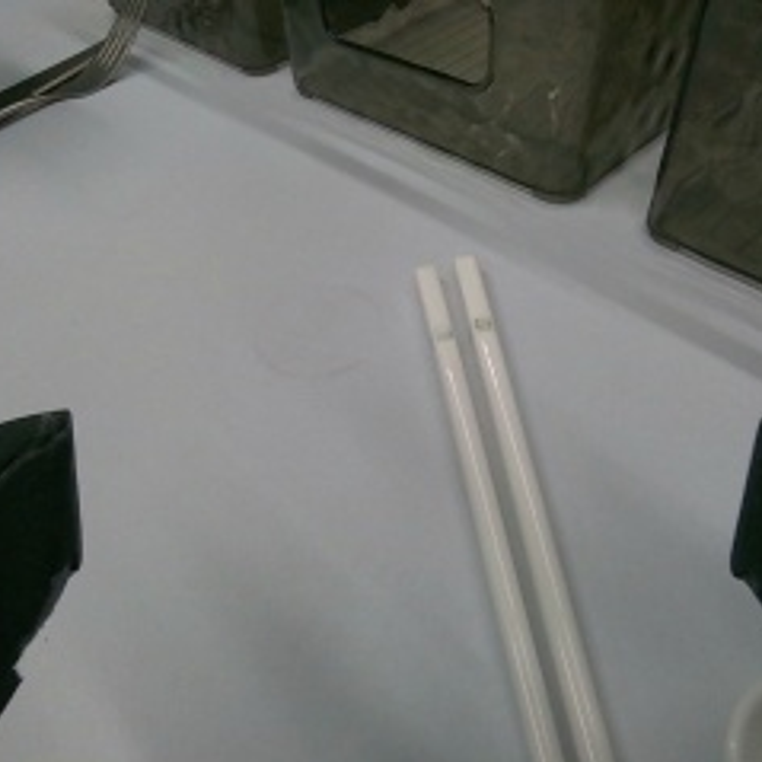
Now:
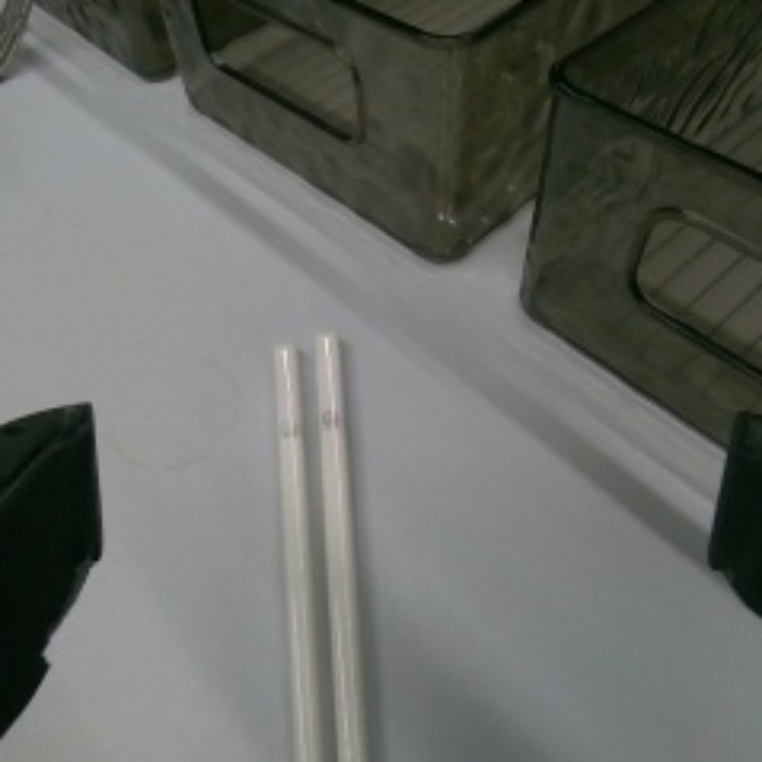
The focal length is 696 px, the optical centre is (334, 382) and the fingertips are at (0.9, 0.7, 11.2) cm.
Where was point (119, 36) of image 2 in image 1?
[228, 36]
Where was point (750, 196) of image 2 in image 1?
out of view
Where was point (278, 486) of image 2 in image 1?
[439, 383]
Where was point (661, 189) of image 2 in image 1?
out of view
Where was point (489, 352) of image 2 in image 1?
[624, 272]
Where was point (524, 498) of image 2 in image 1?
[687, 389]
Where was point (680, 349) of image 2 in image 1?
out of view
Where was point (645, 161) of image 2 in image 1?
out of view
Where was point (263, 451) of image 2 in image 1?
[414, 356]
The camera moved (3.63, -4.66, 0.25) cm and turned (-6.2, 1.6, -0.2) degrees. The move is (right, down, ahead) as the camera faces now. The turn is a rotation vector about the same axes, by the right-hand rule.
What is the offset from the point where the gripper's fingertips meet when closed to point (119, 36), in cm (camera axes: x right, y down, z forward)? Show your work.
In image 1: (228, 36)
Lens distortion: small
With the camera's turn undone = (228, 36) rotated by (6.2, -1.6, 0.2) degrees = (202, -66)
Parallax in y = -66 - 36 = -102 px
Pixels from centre = -66 - 382 = -448 px
Depth = (focal length * move down - pixels from centre * move ahead) / parallax = (696 * (-4.66) - (-448) * 0.25) / (-102) = (-3243.36 - (-112)) / (-102) = -3131.36 / (-102) = 30.7 cm
Right of the camera: about -9.6 cm
Down from the camera: about -15.4 cm
From the fingertips = (right, down, depth) - fingertips = (-9.6, -15.4, 30.7) - (0.9, 0.7, 11.2) = (-10.5, -16.1, 19.5) cm
Would closing now pinch that exact spot? no
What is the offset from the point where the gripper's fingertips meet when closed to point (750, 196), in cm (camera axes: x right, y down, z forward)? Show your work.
In image 1: out of view, so can't triangulate
Depth: about 13.2 cm
Right of the camera = (x - centre x) * depth / focal length = (750 - 334) * 13.2 / 696 = 7.9 cm
Down from the camera = (y - centre y) * depth / focal length = (196 - 382) * 13.2 / 696 = -3.5 cm
From the fingertips = (right, down, depth) - fingertips = (7.9, -3.5, 13.2) - (0.9, 0.7, 11.2) = (7.0, -4.2, 2.0) cm
Would closing now pinch that exact spot? no
